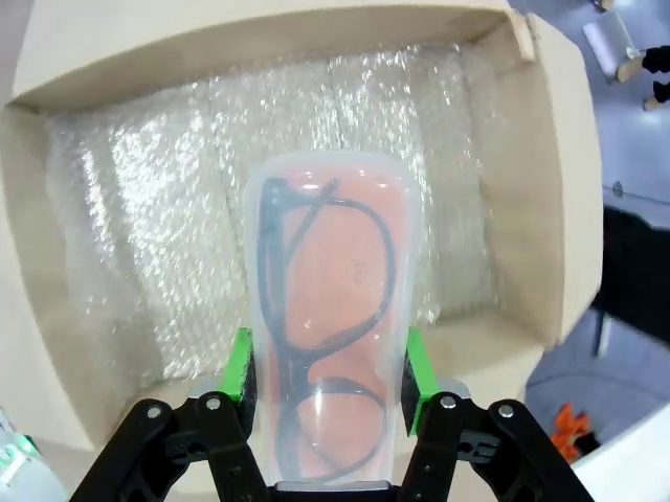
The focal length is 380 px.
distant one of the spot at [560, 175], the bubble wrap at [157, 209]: The bubble wrap at [157, 209]
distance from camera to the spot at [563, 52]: 21.6 cm
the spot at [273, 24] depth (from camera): 19.3 cm
